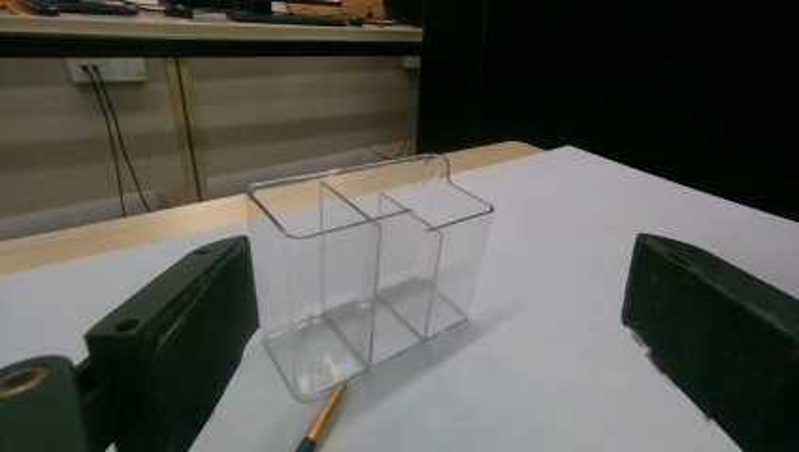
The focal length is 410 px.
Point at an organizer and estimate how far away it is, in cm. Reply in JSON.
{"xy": [370, 230], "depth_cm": 18.3}
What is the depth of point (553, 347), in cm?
26.6
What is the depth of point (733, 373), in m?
0.061
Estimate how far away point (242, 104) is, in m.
1.429
